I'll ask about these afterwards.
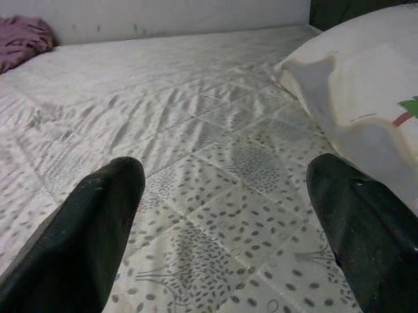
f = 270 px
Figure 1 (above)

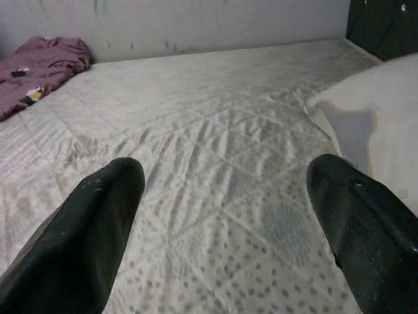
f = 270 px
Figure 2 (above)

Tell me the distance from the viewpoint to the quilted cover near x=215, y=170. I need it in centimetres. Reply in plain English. From where the picture was taken, the quilted cover near x=215, y=170 is about 50.5 cm away.
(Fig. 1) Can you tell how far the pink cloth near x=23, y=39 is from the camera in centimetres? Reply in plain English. The depth of the pink cloth near x=23, y=39 is 115.7 cm.
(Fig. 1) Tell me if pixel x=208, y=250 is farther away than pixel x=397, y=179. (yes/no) yes
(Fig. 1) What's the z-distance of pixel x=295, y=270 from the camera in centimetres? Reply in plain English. Pixel x=295, y=270 sits 25.2 cm from the camera.
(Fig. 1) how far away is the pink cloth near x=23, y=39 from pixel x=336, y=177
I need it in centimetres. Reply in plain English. From pixel x=336, y=177 to the pink cloth near x=23, y=39 it is 147.1 cm.
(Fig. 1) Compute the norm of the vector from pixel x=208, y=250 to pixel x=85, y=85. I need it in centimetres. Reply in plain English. Taking depth into account, pixel x=208, y=250 and pixel x=85, y=85 are 68.1 cm apart.
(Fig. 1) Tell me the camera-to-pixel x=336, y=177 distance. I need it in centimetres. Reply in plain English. The distance from the camera to pixel x=336, y=177 is 8.1 cm.
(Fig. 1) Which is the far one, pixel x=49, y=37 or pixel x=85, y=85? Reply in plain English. Of pixel x=49, y=37 and pixel x=85, y=85, the one farther from the camera is pixel x=49, y=37.
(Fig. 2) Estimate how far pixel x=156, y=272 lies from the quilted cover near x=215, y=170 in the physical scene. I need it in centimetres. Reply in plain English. The actual distance between the quilted cover near x=215, y=170 and pixel x=156, y=272 is close to 21.9 cm.
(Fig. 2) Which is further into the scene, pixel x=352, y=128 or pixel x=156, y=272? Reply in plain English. As for pixel x=352, y=128 and pixel x=156, y=272, the farther away is pixel x=352, y=128.
